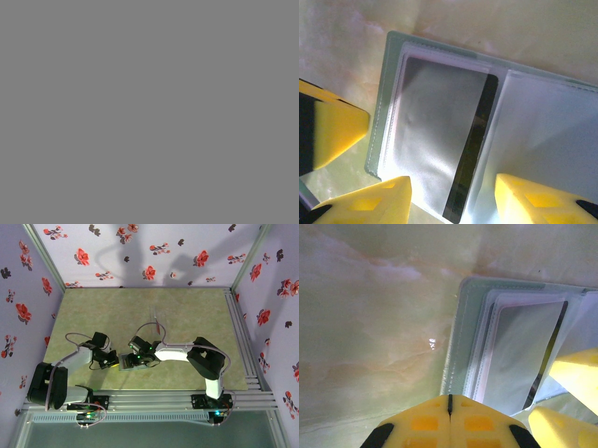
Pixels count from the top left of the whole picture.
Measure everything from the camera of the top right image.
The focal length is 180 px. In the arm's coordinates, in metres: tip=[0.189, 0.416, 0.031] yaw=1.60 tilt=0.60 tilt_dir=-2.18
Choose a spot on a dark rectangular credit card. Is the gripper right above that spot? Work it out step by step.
Dark rectangular credit card: at (473, 139)
Going straight down, the gripper lands at: (463, 173)
Offset right in the image ≈ 0.006 m
Offset up in the image ≈ 0.020 m
Image right, in the arm's axes = (cos(yaw), sin(yaw)) = (cos(1.60), sin(1.60)) = (-0.029, 1.000)
Image up, in the arm's axes = (-sin(yaw), cos(yaw)) = (-1.000, -0.029)
Move = offset right × image right + offset up × image up = 0.006 × (-0.029, 1.000) + 0.020 × (-1.000, -0.029) = (-0.020, 0.005) m
New position = tip + move = (0.189, 0.416) + (-0.020, 0.005) = (0.169, 0.421) m
Length of the move = √((-0.020)² + 0.005²) = 0.021 m
Lined up (within 0.02 m)? 0.021 ≥ 0.02, so no
